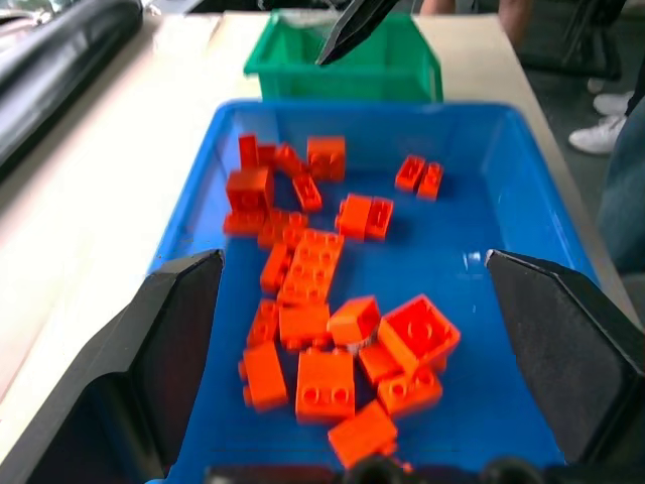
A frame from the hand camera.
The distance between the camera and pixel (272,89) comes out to 0.319 m.
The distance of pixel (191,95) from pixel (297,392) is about 0.340 m.
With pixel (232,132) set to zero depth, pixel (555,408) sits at -0.227 m.
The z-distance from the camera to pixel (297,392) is 0.199 m.
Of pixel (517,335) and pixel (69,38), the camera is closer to pixel (517,335).
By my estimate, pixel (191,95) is 0.415 m from the camera.
